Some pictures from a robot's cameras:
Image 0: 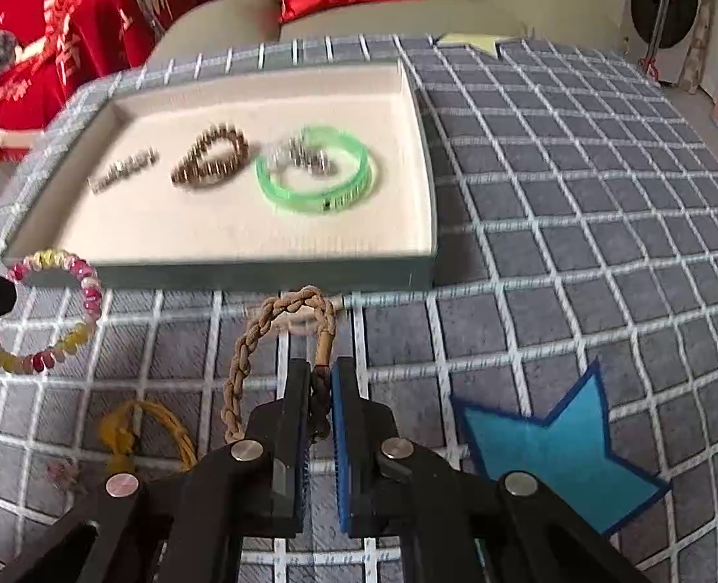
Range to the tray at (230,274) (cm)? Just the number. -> 20.1
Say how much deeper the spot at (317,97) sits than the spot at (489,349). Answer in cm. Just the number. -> 12.6
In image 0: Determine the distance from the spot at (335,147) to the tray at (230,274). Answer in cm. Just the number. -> 13.3
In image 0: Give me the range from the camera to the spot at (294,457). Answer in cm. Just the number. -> 7.2
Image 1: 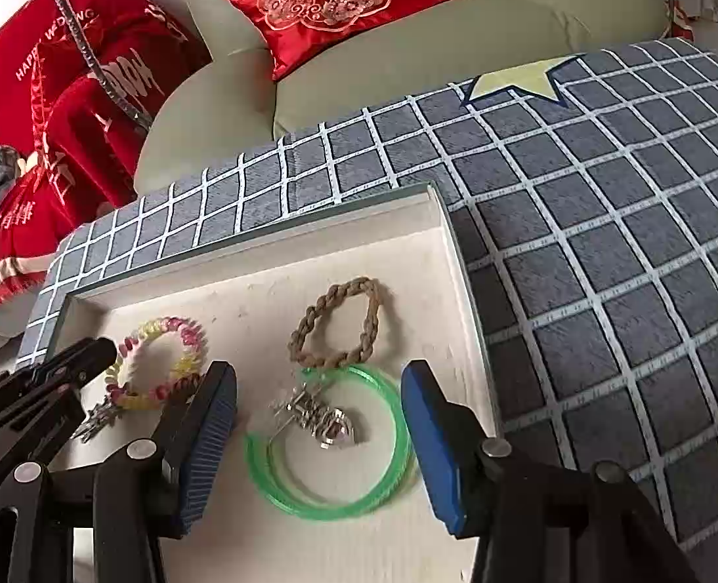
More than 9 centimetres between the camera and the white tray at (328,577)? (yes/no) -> Yes.
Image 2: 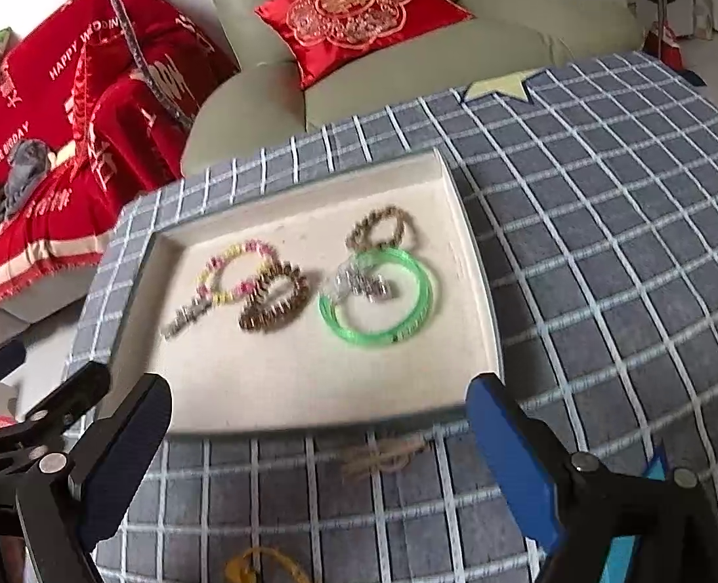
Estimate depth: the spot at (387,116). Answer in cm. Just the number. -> 42.0
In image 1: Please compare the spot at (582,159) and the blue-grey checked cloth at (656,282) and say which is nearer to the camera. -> blue-grey checked cloth at (656,282)
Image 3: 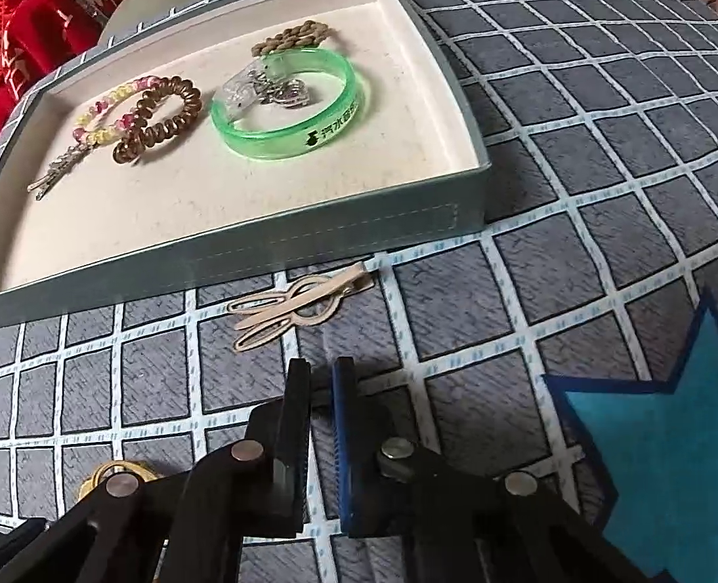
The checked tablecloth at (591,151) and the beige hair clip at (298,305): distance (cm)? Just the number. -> 14.4
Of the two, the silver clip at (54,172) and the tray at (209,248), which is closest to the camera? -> tray
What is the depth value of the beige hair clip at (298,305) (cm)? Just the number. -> 14.2
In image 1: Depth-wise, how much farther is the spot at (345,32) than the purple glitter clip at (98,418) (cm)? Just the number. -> 38.8
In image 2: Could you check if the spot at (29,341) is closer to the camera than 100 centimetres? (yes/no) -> No.
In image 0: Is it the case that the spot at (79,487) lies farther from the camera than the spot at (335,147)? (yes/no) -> No.
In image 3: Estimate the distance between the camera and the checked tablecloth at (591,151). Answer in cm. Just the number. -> 15.3
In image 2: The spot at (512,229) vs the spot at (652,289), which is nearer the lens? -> spot at (652,289)
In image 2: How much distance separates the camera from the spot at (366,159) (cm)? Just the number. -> 38.2
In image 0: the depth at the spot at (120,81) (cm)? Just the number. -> 39.5
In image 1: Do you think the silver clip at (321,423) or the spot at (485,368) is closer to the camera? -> spot at (485,368)
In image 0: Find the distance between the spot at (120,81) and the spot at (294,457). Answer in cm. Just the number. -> 52.4
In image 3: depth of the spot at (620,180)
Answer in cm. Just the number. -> 14.4
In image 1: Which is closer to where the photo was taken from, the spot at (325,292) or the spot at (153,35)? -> spot at (325,292)
